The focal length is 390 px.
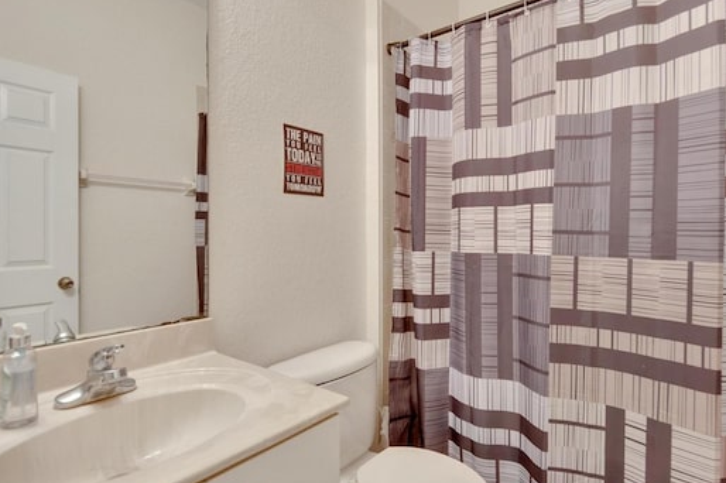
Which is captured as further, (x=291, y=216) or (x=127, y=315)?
(x=291, y=216)

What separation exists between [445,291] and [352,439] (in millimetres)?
624

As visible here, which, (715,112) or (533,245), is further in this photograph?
(533,245)

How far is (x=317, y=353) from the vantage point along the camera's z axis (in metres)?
1.36

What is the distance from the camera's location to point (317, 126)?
143 cm

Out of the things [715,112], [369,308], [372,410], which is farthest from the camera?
[369,308]

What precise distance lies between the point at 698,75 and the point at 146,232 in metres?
1.50

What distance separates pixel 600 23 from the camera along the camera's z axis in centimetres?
115

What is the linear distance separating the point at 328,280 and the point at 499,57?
3.35ft

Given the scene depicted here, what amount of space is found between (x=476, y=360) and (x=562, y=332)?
343 mm

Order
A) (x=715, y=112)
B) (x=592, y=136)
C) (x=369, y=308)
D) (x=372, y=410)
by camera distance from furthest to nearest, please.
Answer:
(x=369, y=308), (x=372, y=410), (x=592, y=136), (x=715, y=112)

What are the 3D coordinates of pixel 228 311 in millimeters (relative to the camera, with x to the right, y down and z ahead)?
(-390, 205, 1169)

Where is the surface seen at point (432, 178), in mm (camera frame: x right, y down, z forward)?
(278, -246, 1517)

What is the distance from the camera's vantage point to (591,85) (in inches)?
45.7

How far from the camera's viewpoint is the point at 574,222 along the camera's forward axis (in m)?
1.19

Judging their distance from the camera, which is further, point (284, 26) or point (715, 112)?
point (284, 26)

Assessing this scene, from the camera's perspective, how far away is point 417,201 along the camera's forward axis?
153 cm

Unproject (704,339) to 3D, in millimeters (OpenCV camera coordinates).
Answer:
(908, 261, 991)

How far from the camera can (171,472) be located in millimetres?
575

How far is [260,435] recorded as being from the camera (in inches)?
26.3

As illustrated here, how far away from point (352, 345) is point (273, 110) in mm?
860

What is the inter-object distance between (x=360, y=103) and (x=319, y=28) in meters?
0.31

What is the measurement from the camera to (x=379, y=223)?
1620 mm
